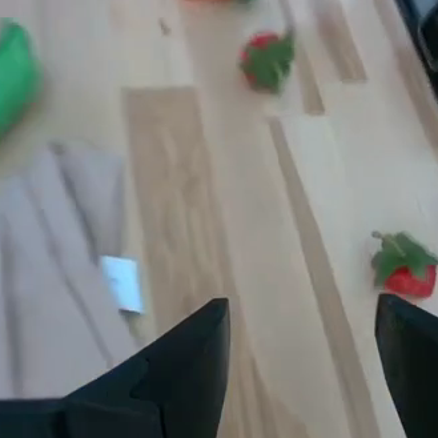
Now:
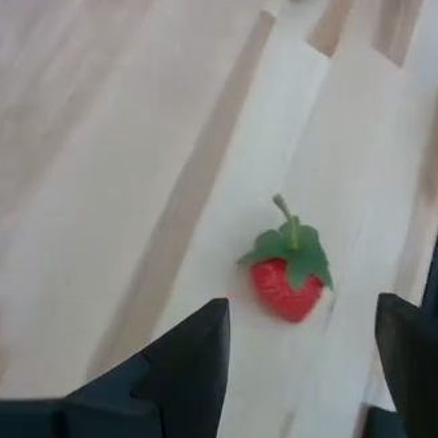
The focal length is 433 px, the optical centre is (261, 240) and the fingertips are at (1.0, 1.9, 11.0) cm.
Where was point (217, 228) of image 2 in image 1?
[348, 272]
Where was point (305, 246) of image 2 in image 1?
[408, 249]
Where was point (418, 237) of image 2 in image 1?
out of view
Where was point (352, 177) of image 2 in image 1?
[392, 176]
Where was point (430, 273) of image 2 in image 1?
out of view
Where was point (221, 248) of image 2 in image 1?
[357, 282]
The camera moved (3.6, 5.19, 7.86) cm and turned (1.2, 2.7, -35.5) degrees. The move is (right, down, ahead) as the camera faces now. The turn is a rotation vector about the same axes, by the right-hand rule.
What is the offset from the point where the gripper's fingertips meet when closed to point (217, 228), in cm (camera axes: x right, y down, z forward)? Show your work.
Same point in image 1: (348, 272)
Lens distortion: small
With the camera's turn undone = (348, 272) rotated by (-1.2, -2.7, 35.5) degrees = (291, 319)
Parallax in y = 319 - 228 = 91 px
Pixels from centre = 319 - 240 = 79 px
Depth = (focal length * move down - pixels from centre * move ahead) / parallax = (433 * 5.19 - 79 * 7.86) / 91 = (2247.27 - 620.94) / 91 = 1626.33 / 91 = 17.9 cm
Right of the camera = (x - centre x) * depth / focal length = (217 - 261) * 17.9 / 433 = -1.8 cm
Down from the camera = (y - centre y) * depth / focal length = (228 - 240) * 17.9 / 433 = -0.5 cm
Offset = (right, down, depth) - fingertips = (-1.8, -0.5, 17.9) - (1.0, 1.9, 11.0) = (-2.8, -2.4, 6.9) cm
Between the fingers? no
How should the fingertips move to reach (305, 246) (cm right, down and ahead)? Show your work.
Same point in image 1: (408, 249)
Lens distortion: small
With the camera's turn undone = (408, 249) rotated by (-1.2, -2.7, 35.5) degrees = (352, 334)
Parallax in y = 334 - 246 = 88 px
Pixels from centre = 334 - 240 = 94 px
Depth = (focal length * move down - pixels from centre * move ahead) / parallax = (433 * 5.19 - 94 * 7.86) / 88 = (2247.27 - 738.84) / 88 = 1508.43 / 88 = 17.1 cm
Right of the camera = (x - centre x) * depth / focal length = (305 - 261) * 17.1 / 433 = 1.7 cm
Down from the camera = (y - centre y) * depth / focal length = (246 - 240) * 17.1 / 433 = 0.2 cm
Offset = (right, down, depth) - fingertips = (1.7, 0.2, 17.1) - (1.0, 1.9, 11.0) = (0.7, -1.7, 6.1) cm
Between the fingers? no
